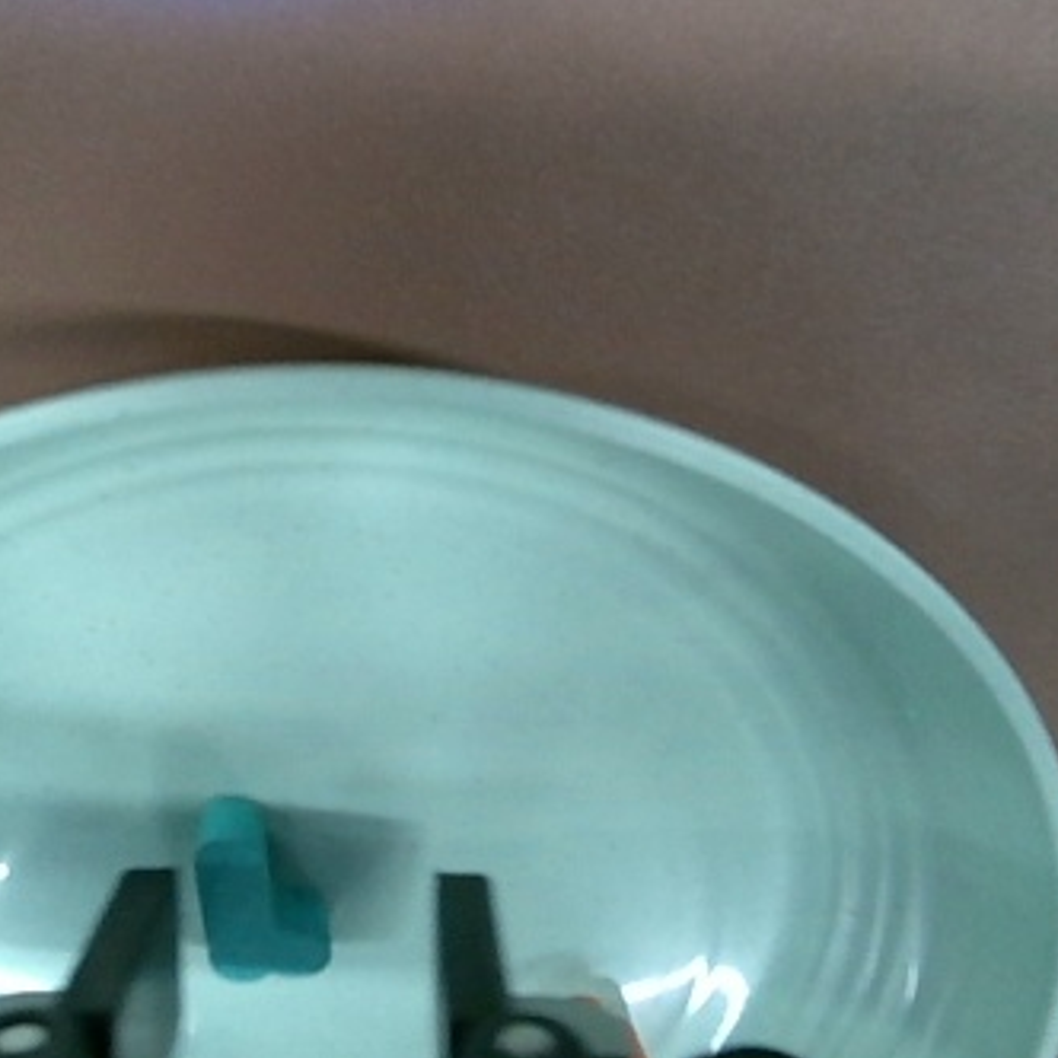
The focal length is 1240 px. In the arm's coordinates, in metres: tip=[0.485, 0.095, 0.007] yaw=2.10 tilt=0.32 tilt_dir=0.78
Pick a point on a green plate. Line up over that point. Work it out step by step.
Green plate: pixel (865, 683)
Spot straight below the gripper: (312, 947)
Offset right in the picture ≈ 0.070 m
Offset up in the picture ≈ 0.038 m
Picture right, in the arm's axes = (cos(yaw), sin(yaw)) = (cos(2.10), sin(2.10)) = (-0.505, 0.863)
Picture up, in the arm's axes = (-sin(yaw), cos(yaw)) = (-0.863, -0.505)
Move = offset right * picture right + offset up * picture up = 0.070 * (-0.505, 0.863) + 0.038 * (-0.863, -0.505) = (-0.068, 0.041) m
Goal = tip + move = (0.485, 0.095) + (-0.068, 0.041) = (0.417, 0.136) m
Distance to move = sqrt((-0.068)^2 + 0.041^2) = 0.079 m
Lined up to begin with (within 0.02 m)? 0.079 >= 0.02, so no
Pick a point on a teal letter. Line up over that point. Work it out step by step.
Teal letter: pixel (253, 893)
Spot straight below the gripper: (312, 947)
Offset right in the picture ≈ -0.006 m
Offset up in the picture ≈ 0.011 m
Picture right, in the arm's axes = (cos(yaw), sin(yaw)) = (cos(2.10), sin(2.10)) = (-0.505, 0.863)
Picture up, in the arm's axes = (-sin(yaw), cos(yaw)) = (-0.863, -0.505)
Move = offset right * picture right + offset up * picture up = -0.006 * (-0.505, 0.863) + 0.011 * (-0.863, -0.505) = (-0.006, -0.011) m
Goal = tip + move = (0.485, 0.095) + (-0.006, -0.011) = (0.479, 0.084) m
Distance to move = sqrt((-0.006)^2 + (-0.011)^2) = 0.013 m
Lined up to begin with (within 0.02 m)? 0.013 < 0.02, so yes
